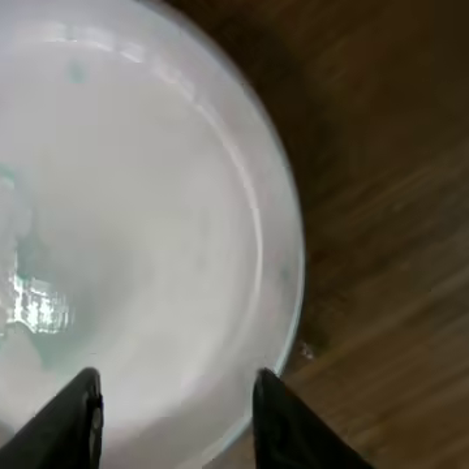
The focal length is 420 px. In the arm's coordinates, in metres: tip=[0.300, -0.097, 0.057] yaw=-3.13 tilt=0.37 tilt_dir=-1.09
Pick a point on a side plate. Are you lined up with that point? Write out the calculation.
Side plate: at (50, 220)
Going straight down, the gripper lands at: (207, 310)
Gap right in the image: about -0.062 m
Gap up in the image: about 0.033 m
Image right, in the arm's axes = (cos(yaw), sin(yaw)) = (cos(-3.13), sin(-3.13)) = (-1.000, -0.012)
Image up, in the arm's axes = (-sin(yaw), cos(yaw)) = (0.012, -1.000)
Move = gap right * image right + gap up * image up = -0.062 * (-1.000, -0.012) + 0.033 * (0.012, -1.000) = (0.062, -0.032) m
Target = tip + move = (0.300, -0.097) + (0.062, -0.032) = (0.362, -0.129) m
Length of the move = sqrt(0.062^2 + (-0.032)^2) = 0.070 m
Lined up (within 0.02 m)? 0.070 >= 0.02, so no
